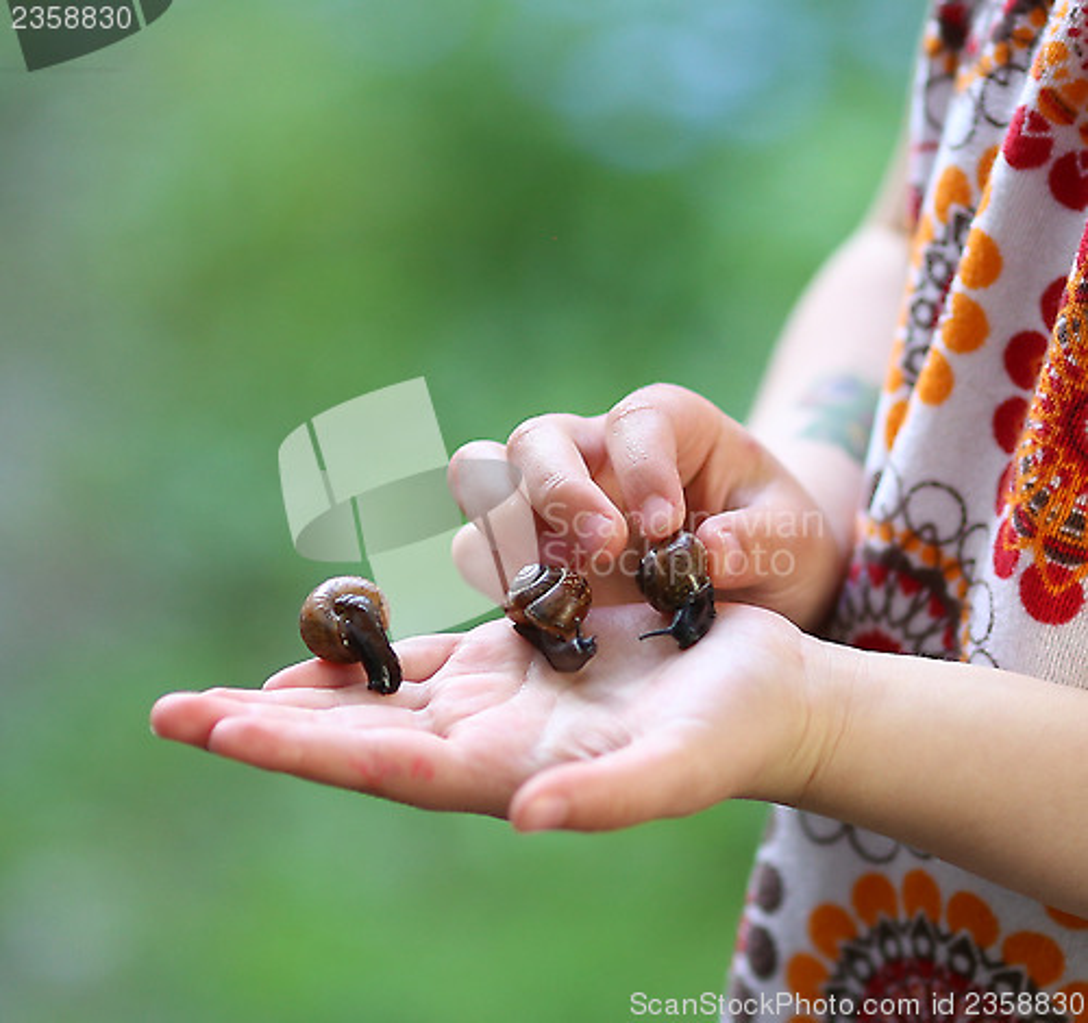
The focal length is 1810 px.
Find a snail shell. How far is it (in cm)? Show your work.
Pixel: (351, 627)
Endpoints: (318, 586), (397, 688)
Size in the image = √((397 - 318)² + (688 - 586)²) = 129 px
Real size ≈ 2.4 cm
Depth = focal length × real size / size in the image = 1810 × 2.4 / 129 = 33.7 cm
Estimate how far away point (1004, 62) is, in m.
0.353
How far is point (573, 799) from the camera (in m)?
0.270
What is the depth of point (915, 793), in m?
0.310
